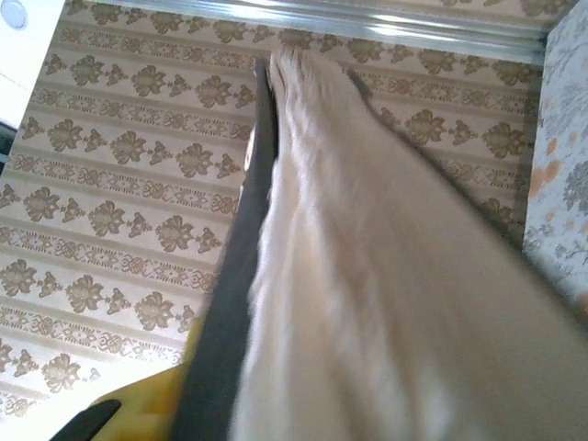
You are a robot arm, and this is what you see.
Query: Quick one: depth of the spot at <164, 52> (cm)?
Result: 71.2 centimeters
Query: I need to know: is the spot at <85, 41> nearer the camera than the spot at <126, 378> is?
Result: no
Query: Need depth of the spot at <273, 13> from the camera. In cm, please.
Result: 68.8 centimeters
Query: Tell me the distance between the camera and the spot at <35, 412>. In cm, please.
Result: 61.6 centimeters
Query: Measure the straight-line distance from the spot at <25, 307> to the spot at <35, 412>. In cm, please.
Result: 18.3 centimeters
Query: Where along the depth axis is the spot at <25, 307>, counting from the camera (cm)?
Result: 64.7 centimeters
Query: Report the depth value at the spot at <70, 376>. In cm, please.
Result: 62.2 centimeters
Query: Kindly provide the distance between the spot at <85, 41> and the spot at <126, 378>. In cm, please.
Result: 66.4 centimeters
